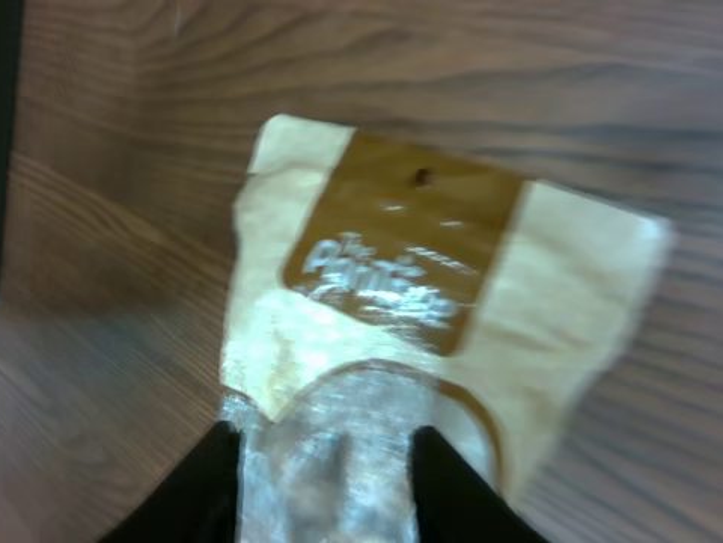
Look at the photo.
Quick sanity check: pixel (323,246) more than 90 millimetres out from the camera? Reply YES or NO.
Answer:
YES
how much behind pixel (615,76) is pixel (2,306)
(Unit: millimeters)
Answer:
Around 210 millimetres deeper.
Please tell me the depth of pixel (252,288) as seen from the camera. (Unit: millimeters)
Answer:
It's 186 millimetres away.
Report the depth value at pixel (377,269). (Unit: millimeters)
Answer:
Estimated at 170 millimetres.
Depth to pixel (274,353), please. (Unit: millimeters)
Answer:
It's 185 millimetres away.
